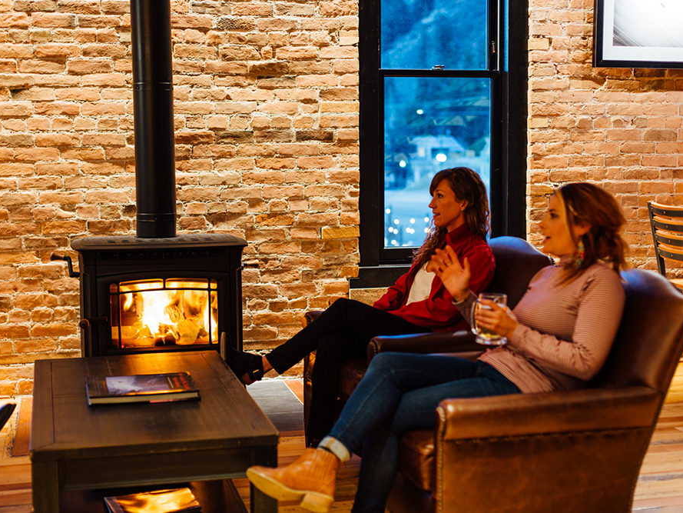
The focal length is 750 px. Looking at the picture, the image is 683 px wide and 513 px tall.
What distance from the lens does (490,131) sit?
4567mm

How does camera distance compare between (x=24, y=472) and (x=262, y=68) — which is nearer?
(x=24, y=472)

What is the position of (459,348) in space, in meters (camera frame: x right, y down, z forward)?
(0.45, 0.34, 2.83)

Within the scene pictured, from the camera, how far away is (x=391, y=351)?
9.07ft

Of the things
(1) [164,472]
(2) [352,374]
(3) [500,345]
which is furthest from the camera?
(2) [352,374]

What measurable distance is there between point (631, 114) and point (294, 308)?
2.34m

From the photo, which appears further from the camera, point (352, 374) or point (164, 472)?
point (352, 374)

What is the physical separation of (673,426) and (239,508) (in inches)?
84.2

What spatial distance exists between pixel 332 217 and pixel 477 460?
2413 millimetres

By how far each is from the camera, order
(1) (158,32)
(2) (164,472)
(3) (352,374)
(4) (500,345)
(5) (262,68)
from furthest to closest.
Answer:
(5) (262,68) → (1) (158,32) → (3) (352,374) → (4) (500,345) → (2) (164,472)

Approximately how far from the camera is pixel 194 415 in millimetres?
2156

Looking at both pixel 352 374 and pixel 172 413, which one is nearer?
pixel 172 413

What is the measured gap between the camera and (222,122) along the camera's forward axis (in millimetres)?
4104

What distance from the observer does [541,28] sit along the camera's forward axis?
4394 mm

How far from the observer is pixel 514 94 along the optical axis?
444cm

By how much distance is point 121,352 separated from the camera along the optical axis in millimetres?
3476

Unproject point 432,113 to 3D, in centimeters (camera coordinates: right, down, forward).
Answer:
(54, -85, 447)

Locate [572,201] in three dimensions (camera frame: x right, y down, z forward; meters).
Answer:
(0.68, -0.16, 2.21)

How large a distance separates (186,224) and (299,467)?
2.30 meters

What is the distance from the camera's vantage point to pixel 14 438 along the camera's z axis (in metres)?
3.41

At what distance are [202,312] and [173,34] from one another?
1519mm

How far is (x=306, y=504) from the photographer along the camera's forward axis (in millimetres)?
2053

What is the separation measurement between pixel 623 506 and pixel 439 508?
55cm
